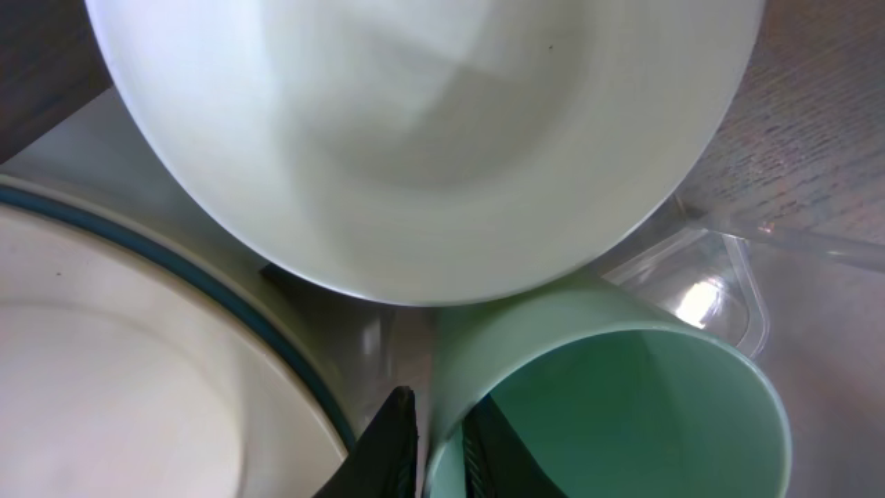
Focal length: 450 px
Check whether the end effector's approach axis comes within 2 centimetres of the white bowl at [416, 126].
No.
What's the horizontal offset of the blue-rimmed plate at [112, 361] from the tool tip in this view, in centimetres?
About 10.4 centimetres to the left, I think.
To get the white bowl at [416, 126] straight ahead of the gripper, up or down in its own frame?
It's up.
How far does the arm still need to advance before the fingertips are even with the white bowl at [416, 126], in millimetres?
About 61 millimetres along the axis.
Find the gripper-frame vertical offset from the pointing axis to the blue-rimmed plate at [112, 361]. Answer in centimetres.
Go 2.1 centimetres down.
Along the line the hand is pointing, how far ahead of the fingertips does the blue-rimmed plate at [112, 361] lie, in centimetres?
The blue-rimmed plate at [112, 361]: 3.9 centimetres.
